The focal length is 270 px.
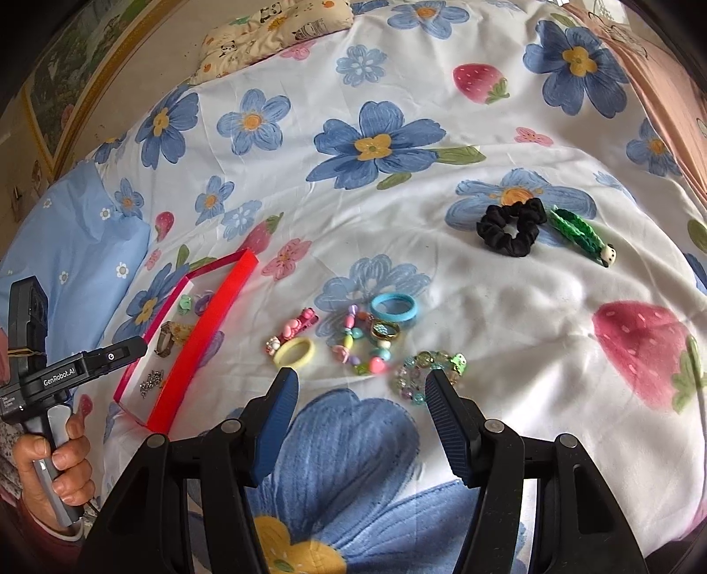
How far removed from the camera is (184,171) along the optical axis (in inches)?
22.19

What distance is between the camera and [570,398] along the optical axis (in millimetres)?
118

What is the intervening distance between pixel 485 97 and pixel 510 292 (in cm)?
47.9

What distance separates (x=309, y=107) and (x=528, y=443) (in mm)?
646

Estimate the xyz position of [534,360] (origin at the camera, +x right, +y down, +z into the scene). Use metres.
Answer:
(0.111, 0.037, 0.144)

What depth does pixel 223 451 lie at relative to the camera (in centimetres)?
6.2

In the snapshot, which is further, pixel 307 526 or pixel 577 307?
pixel 577 307

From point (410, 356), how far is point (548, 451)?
13.0 cm

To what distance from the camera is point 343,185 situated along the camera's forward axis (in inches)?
17.24

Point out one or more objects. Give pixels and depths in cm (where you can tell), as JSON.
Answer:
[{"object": "green clip", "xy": [580, 233], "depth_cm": 18.5}, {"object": "black scrunchie", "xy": [511, 226], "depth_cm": 22.5}, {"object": "panda-print pillow", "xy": [274, 31]}, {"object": "blue pillow", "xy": [74, 247]}]

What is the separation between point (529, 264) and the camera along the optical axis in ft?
0.649

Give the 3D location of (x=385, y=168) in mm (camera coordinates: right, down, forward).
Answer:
(47, -231, 428)

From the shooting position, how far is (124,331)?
472 mm

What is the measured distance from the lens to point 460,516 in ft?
0.338

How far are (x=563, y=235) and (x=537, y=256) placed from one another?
0.166ft

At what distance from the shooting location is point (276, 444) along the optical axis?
82 millimetres

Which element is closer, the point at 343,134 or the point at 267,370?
the point at 267,370
